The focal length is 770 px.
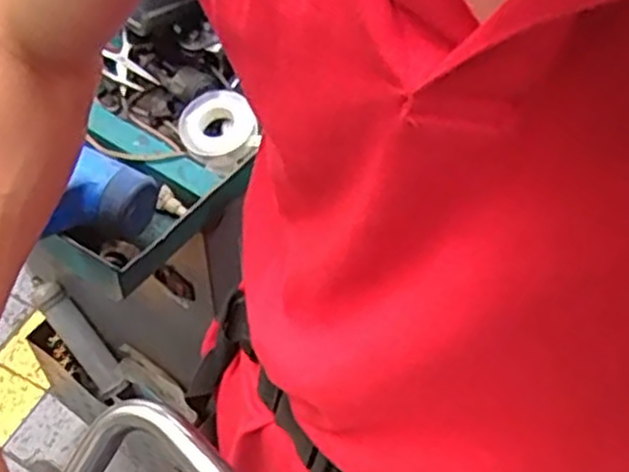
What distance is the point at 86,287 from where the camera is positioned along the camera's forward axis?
1141 millimetres

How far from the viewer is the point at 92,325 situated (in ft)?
3.76

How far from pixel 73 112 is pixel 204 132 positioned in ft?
0.88

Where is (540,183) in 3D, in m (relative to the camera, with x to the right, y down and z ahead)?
(0.065, -0.015, 0.233)

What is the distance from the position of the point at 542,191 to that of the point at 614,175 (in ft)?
0.08

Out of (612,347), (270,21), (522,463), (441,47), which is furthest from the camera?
(522,463)

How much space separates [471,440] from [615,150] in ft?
0.52

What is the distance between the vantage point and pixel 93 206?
644mm

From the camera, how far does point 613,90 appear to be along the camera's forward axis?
0.20m

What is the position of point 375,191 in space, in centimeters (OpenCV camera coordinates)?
(2.1, -1.5, 27.5)

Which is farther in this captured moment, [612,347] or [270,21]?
[270,21]

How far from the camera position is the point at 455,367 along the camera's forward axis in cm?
29.1

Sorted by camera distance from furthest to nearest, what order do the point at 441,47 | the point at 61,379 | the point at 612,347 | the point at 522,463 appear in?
the point at 61,379 > the point at 522,463 > the point at 612,347 > the point at 441,47

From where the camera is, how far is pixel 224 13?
0.32 meters

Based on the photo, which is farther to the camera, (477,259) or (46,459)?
(46,459)

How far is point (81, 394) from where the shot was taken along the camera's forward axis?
115.6 centimetres

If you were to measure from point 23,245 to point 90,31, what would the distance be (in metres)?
0.15

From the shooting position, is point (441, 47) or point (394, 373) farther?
point (394, 373)

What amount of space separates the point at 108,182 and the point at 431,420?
404mm

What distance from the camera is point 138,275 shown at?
2.100ft

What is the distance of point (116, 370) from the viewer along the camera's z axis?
3.741 feet

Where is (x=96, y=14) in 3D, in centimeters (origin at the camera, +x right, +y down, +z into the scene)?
(-11.9, -11.9, 42.3)

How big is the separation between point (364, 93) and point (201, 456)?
10.21 inches
